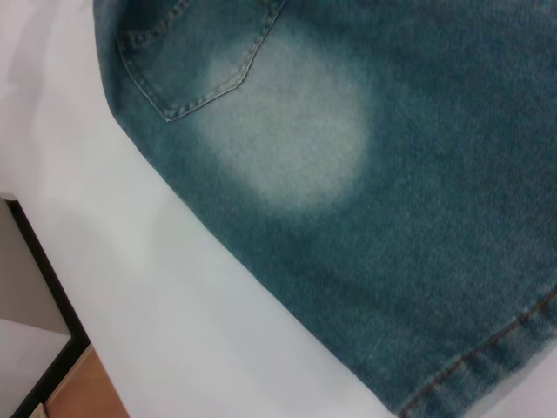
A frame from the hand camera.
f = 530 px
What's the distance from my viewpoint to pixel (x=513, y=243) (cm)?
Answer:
22.3
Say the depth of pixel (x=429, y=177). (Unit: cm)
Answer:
25.6
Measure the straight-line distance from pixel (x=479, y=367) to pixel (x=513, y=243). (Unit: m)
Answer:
0.053
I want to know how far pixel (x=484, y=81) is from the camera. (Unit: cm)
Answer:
26.0
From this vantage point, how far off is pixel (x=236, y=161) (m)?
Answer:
0.335
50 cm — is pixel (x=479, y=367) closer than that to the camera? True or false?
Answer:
True
